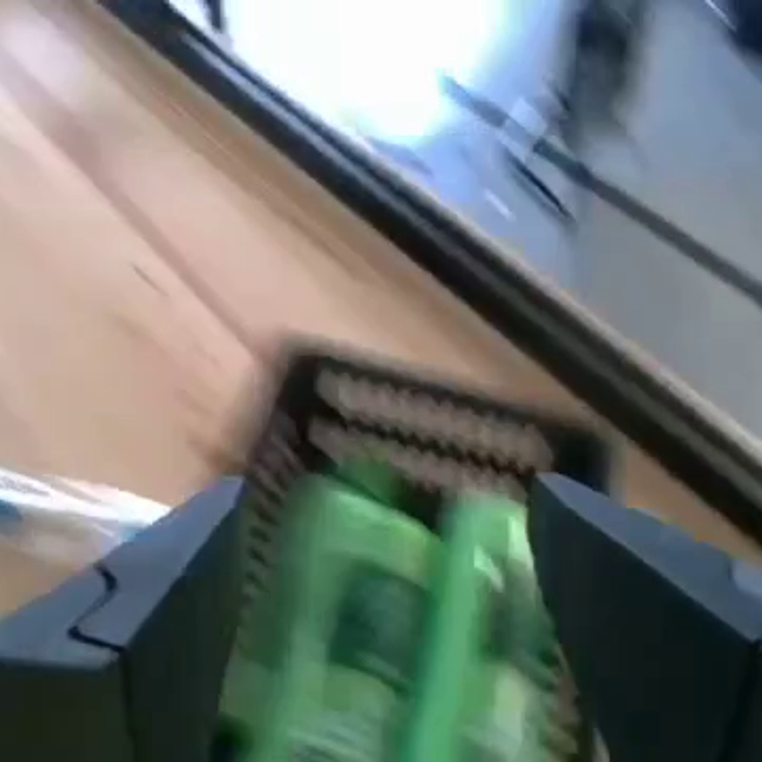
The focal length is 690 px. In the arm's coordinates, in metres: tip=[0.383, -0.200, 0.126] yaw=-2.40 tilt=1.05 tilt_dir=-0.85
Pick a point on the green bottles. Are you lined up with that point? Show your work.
Green bottles: at (384, 604)
Where the gripper would land if it went straight down: (366, 659)
Error right in the picture ≈ 0.005 m
Error up in the picture ≈ 0.014 m
Picture right, in the arm's axes = (cos(yaw), sin(yaw)) = (cos(-2.40), sin(-2.40)) = (-0.737, -0.675)
Picture up, in the arm's axes = (-sin(yaw), cos(yaw)) = (0.675, -0.737)
Move = error right × picture right + error up × picture up = 0.005 × (-0.737, -0.675) + 0.014 × (0.675, -0.737) = (0.006, -0.014) m
Goal = tip + move = (0.383, -0.200) + (0.006, -0.014) = (0.389, -0.214) m
Length of the move = √(0.006² + (-0.014)²) = 0.015 m
Lined up (within 0.02 m)? 0.015 < 0.02, so yes
